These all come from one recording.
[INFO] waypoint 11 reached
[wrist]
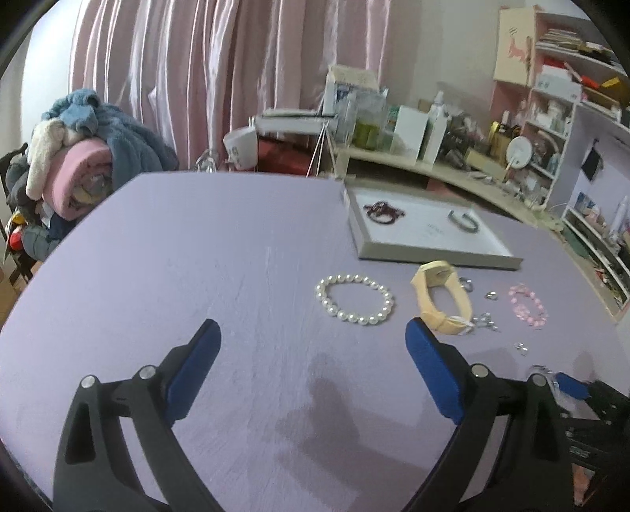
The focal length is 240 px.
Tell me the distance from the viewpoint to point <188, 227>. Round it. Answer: It's roughly 29cm from the lens.
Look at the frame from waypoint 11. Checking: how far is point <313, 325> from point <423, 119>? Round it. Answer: About 83cm, straight-line.
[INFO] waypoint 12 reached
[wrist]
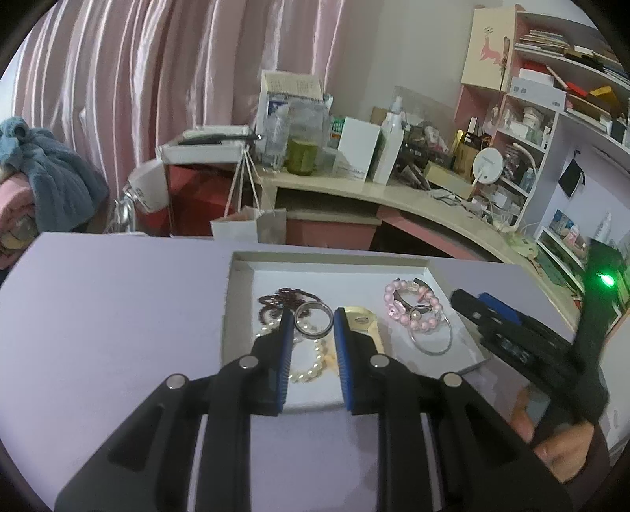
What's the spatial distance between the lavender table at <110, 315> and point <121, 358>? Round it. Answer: Looks like 6cm.
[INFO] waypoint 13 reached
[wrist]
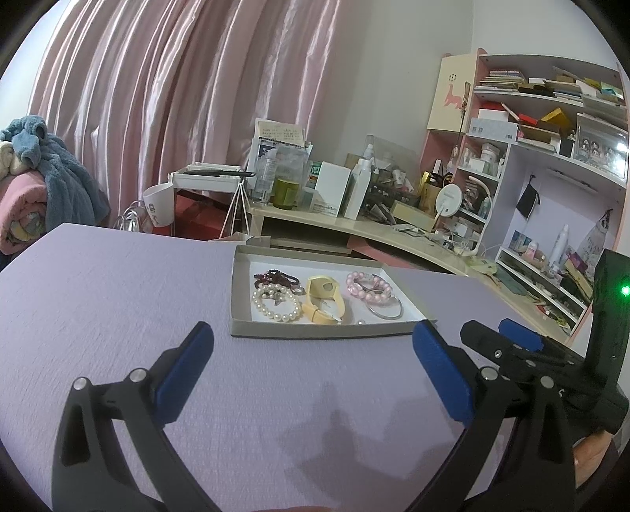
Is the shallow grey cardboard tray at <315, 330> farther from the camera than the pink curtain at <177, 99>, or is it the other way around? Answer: Probably the pink curtain.
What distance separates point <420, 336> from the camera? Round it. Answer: Depth: 10cm.
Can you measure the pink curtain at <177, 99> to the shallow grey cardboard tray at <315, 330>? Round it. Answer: Roughly 103cm.
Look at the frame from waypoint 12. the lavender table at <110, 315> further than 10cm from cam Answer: yes
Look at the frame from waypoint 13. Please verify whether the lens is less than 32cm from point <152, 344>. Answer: yes
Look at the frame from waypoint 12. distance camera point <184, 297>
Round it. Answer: Its depth is about 24cm.
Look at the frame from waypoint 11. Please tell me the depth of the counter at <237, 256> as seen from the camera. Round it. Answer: It's about 26cm away.
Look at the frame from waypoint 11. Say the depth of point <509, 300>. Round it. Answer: Looks like 25cm.
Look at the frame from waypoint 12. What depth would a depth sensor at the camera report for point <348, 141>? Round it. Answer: Approximately 65cm.
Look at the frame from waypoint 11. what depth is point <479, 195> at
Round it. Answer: Roughly 68cm.
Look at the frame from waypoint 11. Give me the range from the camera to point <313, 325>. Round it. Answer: Somewhere near 20cm.
